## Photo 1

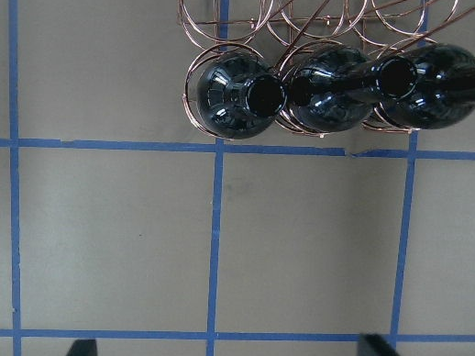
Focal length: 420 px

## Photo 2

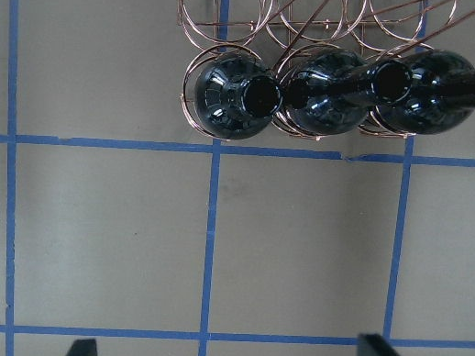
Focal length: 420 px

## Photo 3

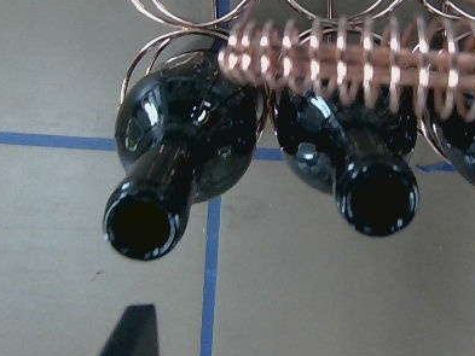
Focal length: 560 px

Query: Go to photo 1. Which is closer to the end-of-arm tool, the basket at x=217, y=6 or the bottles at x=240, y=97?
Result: bottles
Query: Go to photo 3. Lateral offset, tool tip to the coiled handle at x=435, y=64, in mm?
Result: right: 29
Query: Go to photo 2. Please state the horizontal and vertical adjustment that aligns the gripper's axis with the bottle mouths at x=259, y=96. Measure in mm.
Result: right: 28; up: 106
